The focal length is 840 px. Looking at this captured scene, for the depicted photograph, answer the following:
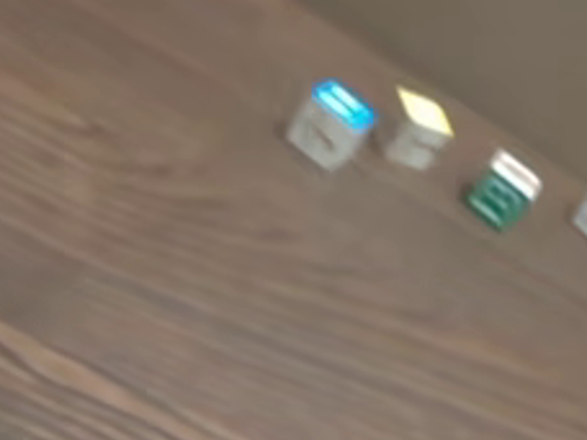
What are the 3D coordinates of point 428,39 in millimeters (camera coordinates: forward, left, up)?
(600, -99, 130)

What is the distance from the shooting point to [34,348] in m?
0.280

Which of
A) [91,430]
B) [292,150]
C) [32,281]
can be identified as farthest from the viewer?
[292,150]

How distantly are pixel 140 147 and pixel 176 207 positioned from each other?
36 mm

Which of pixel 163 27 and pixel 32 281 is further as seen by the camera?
pixel 163 27

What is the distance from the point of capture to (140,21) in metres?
0.465

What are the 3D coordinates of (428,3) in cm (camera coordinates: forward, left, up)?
(58.7, -9.7, 15.3)

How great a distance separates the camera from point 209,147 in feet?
1.342

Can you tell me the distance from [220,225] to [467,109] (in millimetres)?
292

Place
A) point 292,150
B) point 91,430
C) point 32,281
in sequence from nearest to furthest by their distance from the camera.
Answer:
point 91,430 < point 32,281 < point 292,150

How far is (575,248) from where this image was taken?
524 millimetres

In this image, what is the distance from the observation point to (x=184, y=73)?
447 millimetres

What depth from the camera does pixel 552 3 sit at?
1.851 feet

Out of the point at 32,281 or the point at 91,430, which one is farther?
the point at 32,281

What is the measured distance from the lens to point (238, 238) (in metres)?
0.370

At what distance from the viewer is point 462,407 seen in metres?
0.356

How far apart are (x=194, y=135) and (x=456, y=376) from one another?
0.169 metres

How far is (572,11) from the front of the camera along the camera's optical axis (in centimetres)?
56.4

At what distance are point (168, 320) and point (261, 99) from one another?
18.6 centimetres

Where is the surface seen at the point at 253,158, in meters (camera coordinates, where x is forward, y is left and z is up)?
(0.422, 0.018, 0.031)

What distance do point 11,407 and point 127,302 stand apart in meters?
0.063

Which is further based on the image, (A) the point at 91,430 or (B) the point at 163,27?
(B) the point at 163,27

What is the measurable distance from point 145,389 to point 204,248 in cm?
8.2
